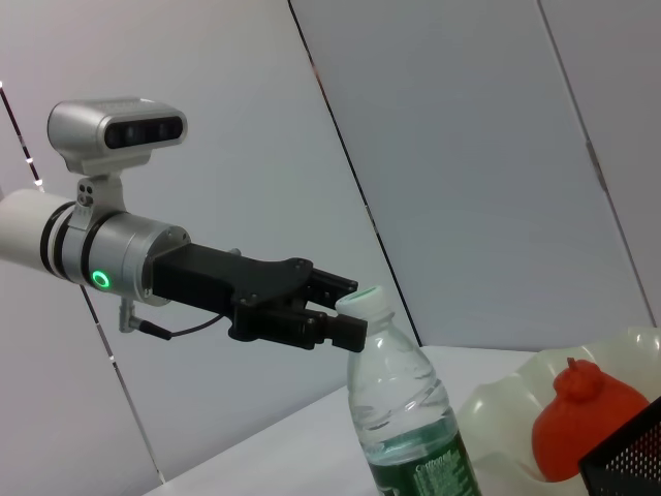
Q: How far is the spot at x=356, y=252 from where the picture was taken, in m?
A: 0.940 m
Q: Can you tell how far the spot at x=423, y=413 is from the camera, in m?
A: 0.362 m
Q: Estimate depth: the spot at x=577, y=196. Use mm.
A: 616 mm
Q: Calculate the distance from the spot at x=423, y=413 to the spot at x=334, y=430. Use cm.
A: 39.5 cm
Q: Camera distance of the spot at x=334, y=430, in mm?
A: 735 mm
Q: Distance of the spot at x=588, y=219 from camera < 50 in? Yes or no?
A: Yes
